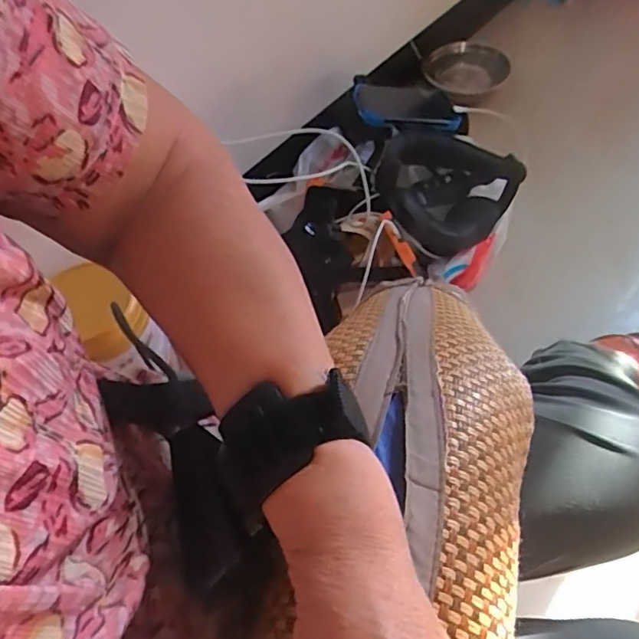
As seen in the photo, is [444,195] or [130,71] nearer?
[130,71]

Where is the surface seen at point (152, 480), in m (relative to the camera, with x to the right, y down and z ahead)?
(-0.079, 0.076, 0.270)

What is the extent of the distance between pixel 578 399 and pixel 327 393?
20.7cm

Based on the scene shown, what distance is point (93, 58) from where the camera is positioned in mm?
207

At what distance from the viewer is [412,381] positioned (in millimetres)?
274

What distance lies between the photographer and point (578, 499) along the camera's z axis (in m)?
0.299

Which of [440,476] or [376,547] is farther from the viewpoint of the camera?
[440,476]

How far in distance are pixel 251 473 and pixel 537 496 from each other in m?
0.170

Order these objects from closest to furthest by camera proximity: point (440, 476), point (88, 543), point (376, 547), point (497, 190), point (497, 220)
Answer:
point (376, 547)
point (88, 543)
point (440, 476)
point (497, 220)
point (497, 190)

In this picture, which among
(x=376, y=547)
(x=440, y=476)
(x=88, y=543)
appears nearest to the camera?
(x=376, y=547)

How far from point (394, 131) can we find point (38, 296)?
0.711m

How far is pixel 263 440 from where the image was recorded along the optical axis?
0.673ft

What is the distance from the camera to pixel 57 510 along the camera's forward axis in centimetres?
17.7

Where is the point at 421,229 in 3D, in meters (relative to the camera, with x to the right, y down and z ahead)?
(0.139, -0.122, 0.772)

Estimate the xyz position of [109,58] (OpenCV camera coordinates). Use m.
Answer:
(-0.080, -0.099, 0.216)

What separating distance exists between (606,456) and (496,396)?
0.247 ft

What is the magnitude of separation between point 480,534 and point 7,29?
0.822 feet

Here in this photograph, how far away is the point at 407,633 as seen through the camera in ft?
0.528

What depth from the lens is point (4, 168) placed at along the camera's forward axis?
19.5cm

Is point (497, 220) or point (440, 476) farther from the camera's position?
point (497, 220)

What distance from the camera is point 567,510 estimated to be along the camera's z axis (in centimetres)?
29.9

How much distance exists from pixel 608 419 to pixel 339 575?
0.708ft

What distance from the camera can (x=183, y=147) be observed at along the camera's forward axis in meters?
0.239
